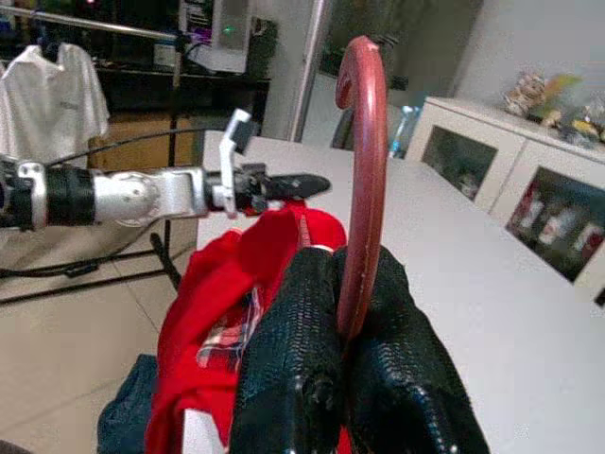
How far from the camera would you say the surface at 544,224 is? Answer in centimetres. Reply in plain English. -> The depth is 118.4 centimetres.
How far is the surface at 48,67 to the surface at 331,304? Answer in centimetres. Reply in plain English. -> ~141.4 centimetres
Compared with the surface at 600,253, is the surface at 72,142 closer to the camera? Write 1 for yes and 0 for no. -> 0
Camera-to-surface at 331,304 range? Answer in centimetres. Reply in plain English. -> Close to 6.6 centimetres.
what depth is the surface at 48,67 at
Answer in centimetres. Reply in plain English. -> I'd estimate 114.2 centimetres.
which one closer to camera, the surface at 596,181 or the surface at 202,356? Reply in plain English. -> It looks like the surface at 202,356 is nearer.
